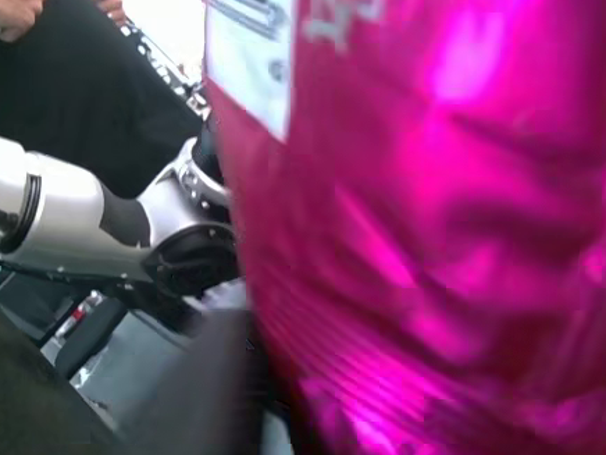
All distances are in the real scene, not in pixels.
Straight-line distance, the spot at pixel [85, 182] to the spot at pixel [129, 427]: 0.314 metres.
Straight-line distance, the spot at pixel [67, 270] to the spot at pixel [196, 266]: 0.078 metres.
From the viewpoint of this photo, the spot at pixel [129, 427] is 0.061 metres away.
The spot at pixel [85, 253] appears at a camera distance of 0.338 metres.
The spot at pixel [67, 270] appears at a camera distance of 0.343 metres.
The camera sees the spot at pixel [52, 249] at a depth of 0.327 metres.
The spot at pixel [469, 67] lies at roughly 0.062 metres from the camera.
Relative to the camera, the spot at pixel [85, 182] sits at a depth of 0.348 metres.
